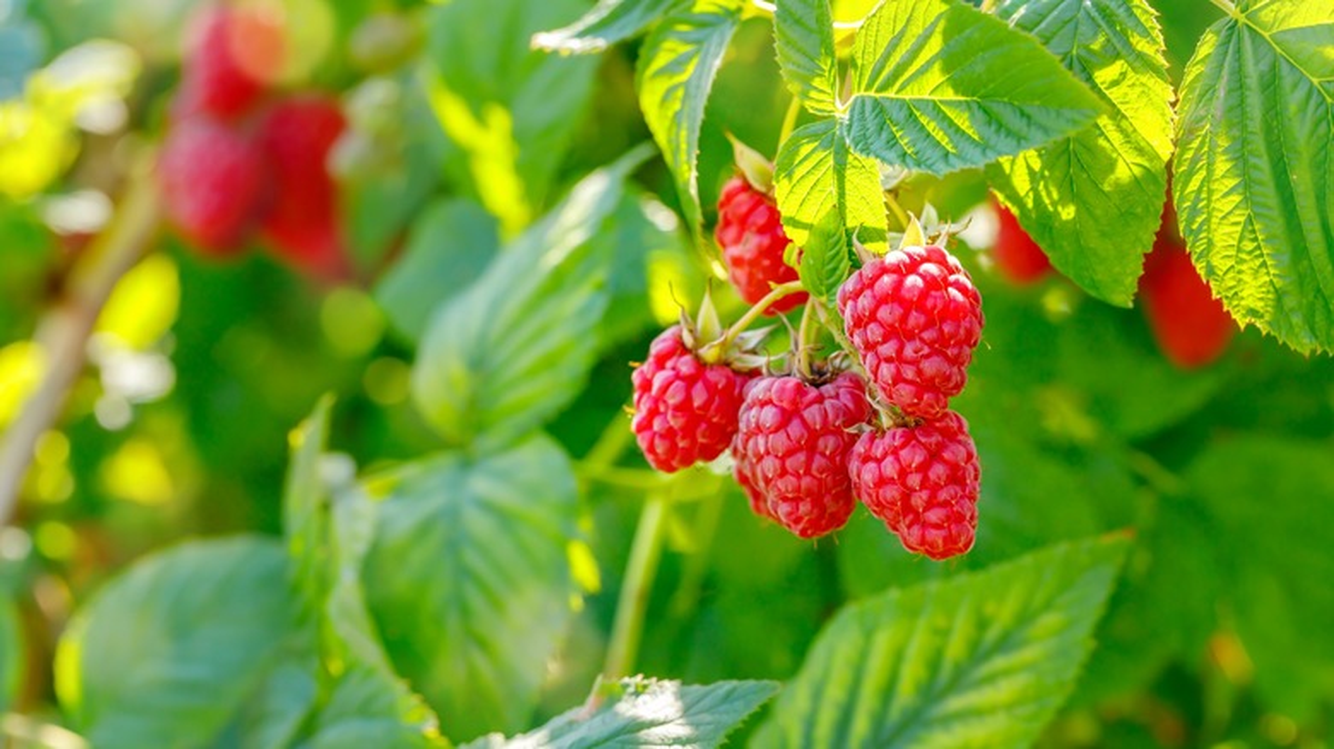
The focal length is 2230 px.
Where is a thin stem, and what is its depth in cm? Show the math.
Position in the image: (637, 589)
Edge pixels: (614, 678), (659, 493)
Apparent size = √((659 - 614)² + (678 - 493)²) = 190 px
Actual size ≈ 3.3 cm
Depth = focal length · actual size / apparent size = 2230 · 3.3 / 190 = 38.7 cm
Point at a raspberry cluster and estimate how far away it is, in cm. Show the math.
Position in the image: (828, 399)
Edge pixels: (674, 327), (975, 457)
Apparent size = √((975 - 674)² + (457 - 327)²) = 328 px
Actual size ≈ 4.3 cm
Depth = focal length · actual size / apparent size = 2230 · 4.3 / 328 = 29.2 cm
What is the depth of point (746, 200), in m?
0.307
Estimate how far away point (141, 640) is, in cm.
43.7
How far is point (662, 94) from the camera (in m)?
0.305
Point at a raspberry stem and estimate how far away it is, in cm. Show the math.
Position in the image: (746, 322)
Edge pixels: (700, 359), (799, 281)
Apparent size = √((799 - 700)² + (359 - 281)²) = 126 px
Actual size ≈ 1.8 cm
Depth = focal length · actual size / apparent size = 2230 · 1.8 / 126 = 31.9 cm
